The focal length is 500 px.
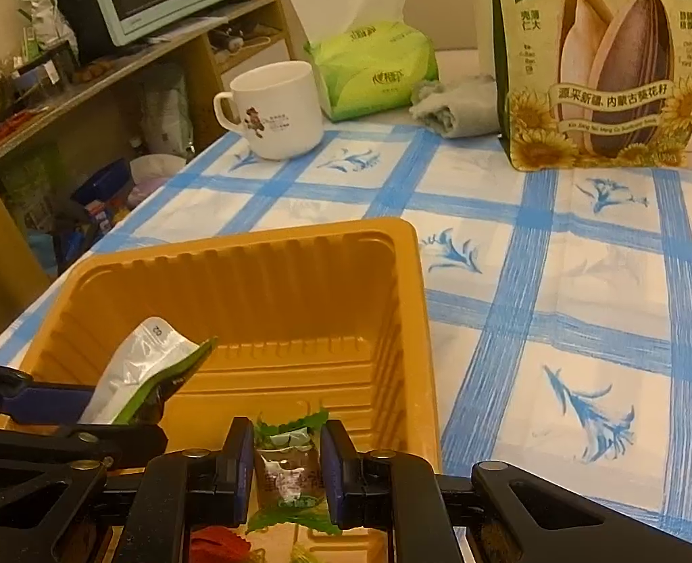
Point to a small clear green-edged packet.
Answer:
(288, 471)

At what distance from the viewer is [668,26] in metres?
0.309

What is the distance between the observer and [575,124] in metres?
0.381

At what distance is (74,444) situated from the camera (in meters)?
0.144

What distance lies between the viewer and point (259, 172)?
0.487 metres

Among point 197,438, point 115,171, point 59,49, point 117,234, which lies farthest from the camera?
point 115,171

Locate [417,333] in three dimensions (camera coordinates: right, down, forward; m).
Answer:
(0.031, 0.022, 0.215)

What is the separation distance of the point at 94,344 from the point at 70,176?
1.054 metres

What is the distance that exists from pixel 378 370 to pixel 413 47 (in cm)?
39.9

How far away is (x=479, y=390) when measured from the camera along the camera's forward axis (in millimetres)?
261

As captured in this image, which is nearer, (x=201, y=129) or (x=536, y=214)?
(x=536, y=214)

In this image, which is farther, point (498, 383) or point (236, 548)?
point (498, 383)

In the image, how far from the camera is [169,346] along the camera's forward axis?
0.202m

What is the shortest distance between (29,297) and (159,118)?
0.534 m

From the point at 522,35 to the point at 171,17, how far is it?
0.932 metres

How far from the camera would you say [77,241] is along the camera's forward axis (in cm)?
86.5

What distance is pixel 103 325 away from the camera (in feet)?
0.962

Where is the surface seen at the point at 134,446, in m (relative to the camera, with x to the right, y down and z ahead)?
(-0.081, 0.063, 0.175)
